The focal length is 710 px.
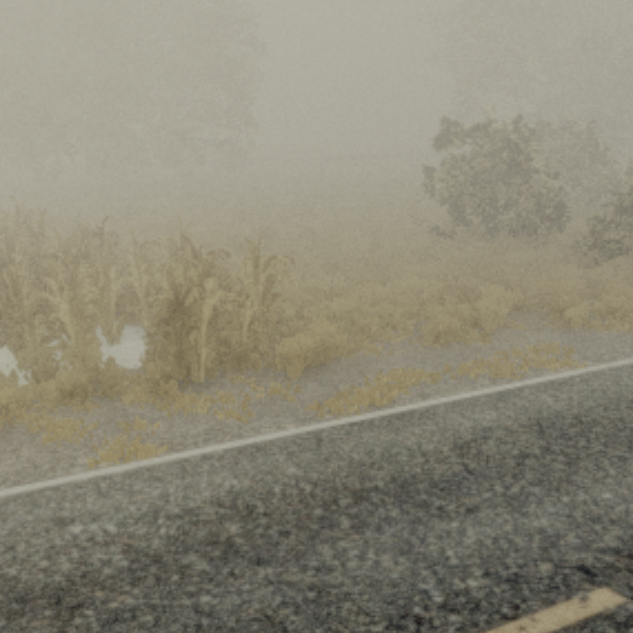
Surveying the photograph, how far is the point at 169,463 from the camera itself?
23.8ft

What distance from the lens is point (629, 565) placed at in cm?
595

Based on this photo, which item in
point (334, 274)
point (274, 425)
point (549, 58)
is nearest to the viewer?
point (274, 425)

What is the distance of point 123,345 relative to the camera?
1259 centimetres

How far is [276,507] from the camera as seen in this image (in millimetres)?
6420

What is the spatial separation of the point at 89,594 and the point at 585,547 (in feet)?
12.9

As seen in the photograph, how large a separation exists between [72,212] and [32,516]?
21607 mm

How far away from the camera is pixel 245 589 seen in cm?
518

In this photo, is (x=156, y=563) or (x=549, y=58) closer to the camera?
(x=156, y=563)

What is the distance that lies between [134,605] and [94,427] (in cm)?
378

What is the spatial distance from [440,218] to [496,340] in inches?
602

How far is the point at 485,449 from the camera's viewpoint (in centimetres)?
793

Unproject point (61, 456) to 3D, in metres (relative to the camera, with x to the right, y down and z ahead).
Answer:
(-2.88, 1.58, 7.55)

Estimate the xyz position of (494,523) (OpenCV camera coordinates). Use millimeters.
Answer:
(1437, 1764, 6413)

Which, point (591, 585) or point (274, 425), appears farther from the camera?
point (274, 425)

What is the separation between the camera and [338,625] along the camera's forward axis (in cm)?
491

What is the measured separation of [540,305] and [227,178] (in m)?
28.5

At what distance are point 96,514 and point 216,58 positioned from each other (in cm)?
3440

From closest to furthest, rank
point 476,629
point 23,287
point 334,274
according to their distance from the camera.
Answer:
1. point 476,629
2. point 23,287
3. point 334,274

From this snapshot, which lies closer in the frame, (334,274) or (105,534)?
(105,534)

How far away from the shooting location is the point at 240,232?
21.9m
